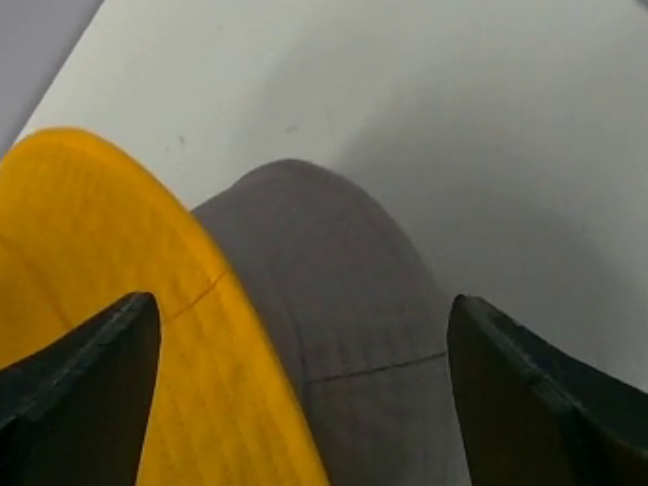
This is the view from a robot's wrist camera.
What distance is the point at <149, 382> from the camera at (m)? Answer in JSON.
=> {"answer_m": 0.14}
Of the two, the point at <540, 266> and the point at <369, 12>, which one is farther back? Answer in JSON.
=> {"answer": "point at <369, 12>"}
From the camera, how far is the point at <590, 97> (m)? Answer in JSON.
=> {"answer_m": 0.33}
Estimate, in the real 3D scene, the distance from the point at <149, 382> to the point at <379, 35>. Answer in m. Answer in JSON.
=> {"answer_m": 0.31}
